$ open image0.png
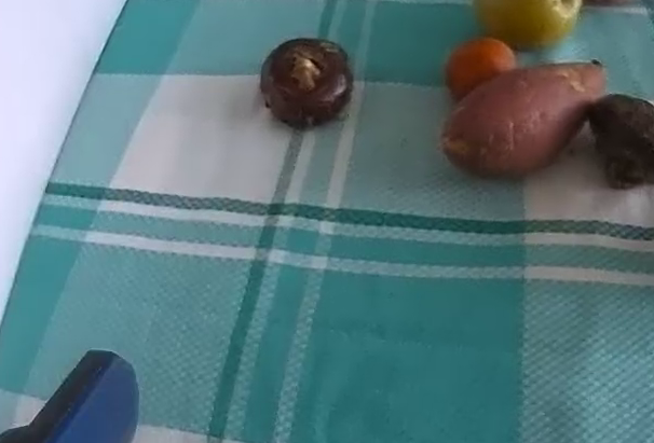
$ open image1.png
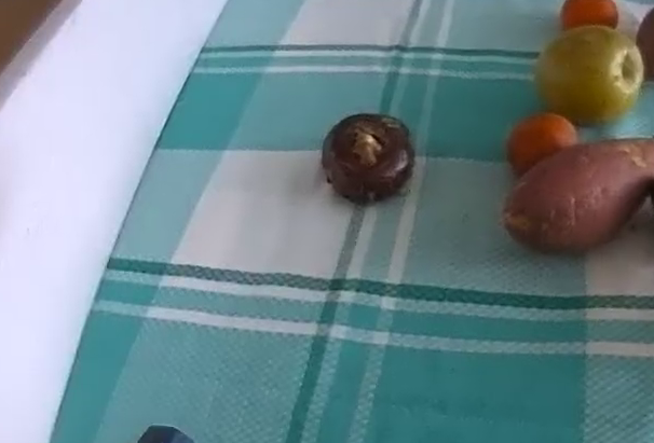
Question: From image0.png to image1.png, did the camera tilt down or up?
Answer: Up.

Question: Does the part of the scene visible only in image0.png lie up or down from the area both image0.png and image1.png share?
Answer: Down.

